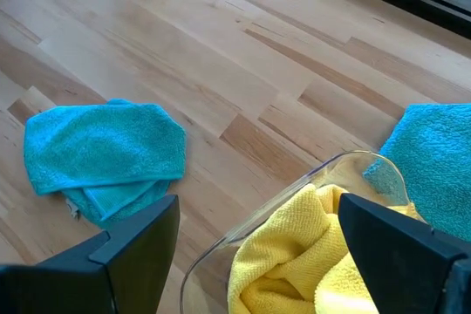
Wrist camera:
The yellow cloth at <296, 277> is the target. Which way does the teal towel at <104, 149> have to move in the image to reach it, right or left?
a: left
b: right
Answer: b: right
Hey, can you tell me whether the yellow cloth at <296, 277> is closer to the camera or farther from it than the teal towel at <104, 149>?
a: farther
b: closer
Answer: b: closer
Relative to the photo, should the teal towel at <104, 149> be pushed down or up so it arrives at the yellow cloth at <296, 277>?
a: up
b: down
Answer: b: down
